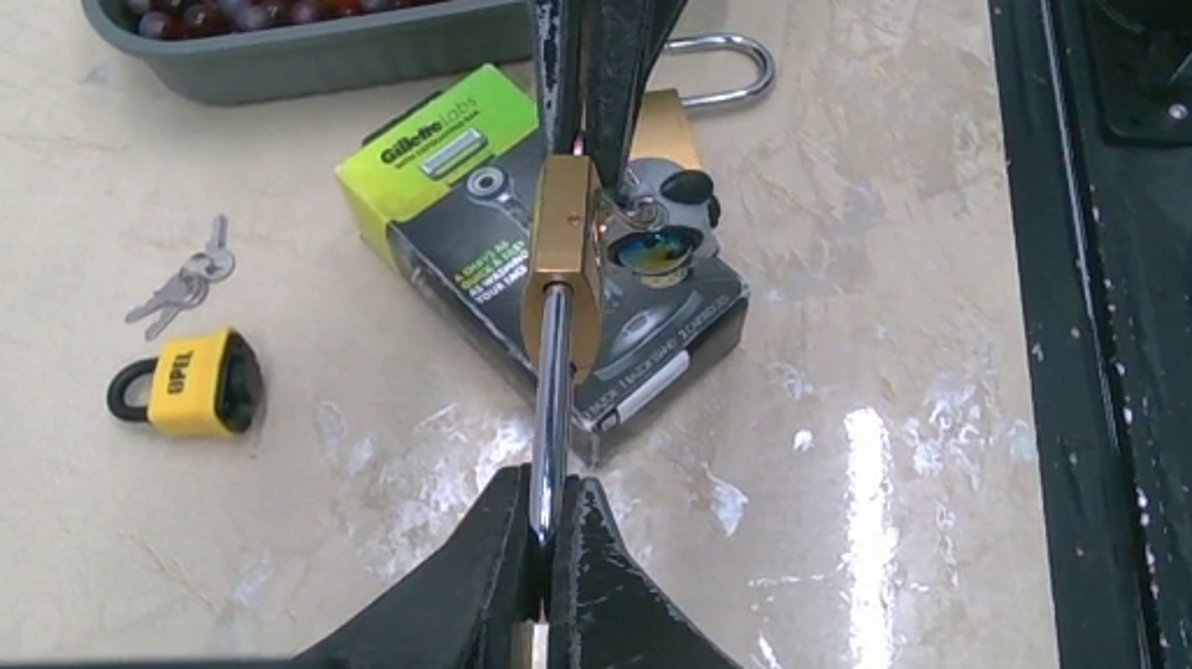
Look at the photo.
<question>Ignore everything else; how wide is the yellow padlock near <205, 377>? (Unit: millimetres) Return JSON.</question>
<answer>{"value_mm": 46}</answer>
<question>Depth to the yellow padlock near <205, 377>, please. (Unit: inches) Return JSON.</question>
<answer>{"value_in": 16.0}</answer>
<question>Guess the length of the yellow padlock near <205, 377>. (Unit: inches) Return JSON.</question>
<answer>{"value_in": 2.8}</answer>
